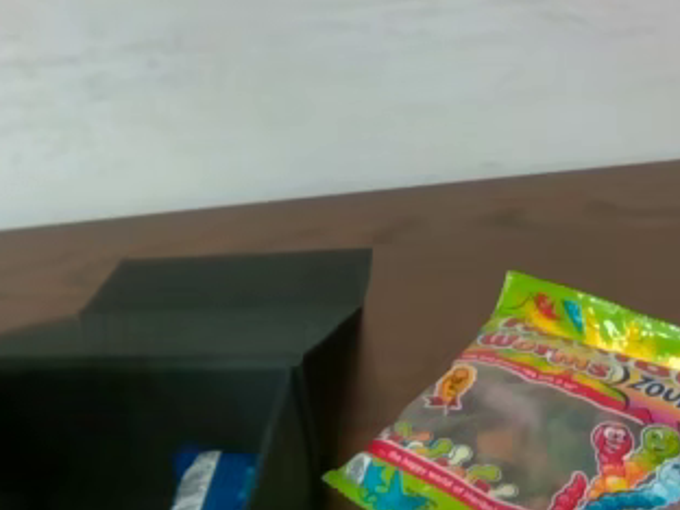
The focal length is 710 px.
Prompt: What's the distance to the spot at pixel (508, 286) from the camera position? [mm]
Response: 409 millimeters

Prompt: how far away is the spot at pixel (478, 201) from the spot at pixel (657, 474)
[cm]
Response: 32.2 centimeters

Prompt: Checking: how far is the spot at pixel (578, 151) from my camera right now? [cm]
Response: 59.7 centimeters

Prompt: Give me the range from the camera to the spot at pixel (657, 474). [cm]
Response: 27.4 centimeters

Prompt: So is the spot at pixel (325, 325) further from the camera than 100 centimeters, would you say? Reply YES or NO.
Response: NO

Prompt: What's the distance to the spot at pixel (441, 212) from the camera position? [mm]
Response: 562 millimeters

